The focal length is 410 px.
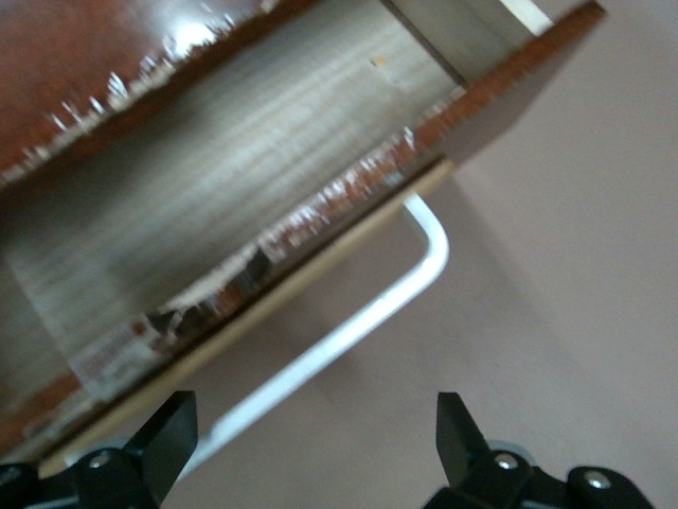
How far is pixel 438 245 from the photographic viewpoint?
16.4 centimetres

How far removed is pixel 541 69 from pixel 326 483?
277 mm

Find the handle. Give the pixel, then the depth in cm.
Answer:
(412, 285), 16.7 cm

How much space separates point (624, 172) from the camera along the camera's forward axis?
0.326 meters

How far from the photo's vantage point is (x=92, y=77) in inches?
4.56

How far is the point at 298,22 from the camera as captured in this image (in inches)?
8.51

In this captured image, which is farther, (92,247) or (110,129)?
(92,247)

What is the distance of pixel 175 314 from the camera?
0.125 meters

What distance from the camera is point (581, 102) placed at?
0.340m

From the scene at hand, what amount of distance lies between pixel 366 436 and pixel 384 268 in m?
0.123

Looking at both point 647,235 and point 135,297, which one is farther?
point 647,235

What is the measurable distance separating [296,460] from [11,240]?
0.221 metres

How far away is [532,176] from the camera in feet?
1.078

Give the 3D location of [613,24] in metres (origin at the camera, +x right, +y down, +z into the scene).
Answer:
(0.235, -0.203, 0.353)

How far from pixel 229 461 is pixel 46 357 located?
0.480 ft

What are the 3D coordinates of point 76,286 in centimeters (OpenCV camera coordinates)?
(-13.6, 1.4, 20.9)

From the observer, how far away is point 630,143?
330mm

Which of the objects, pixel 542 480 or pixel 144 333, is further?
pixel 144 333
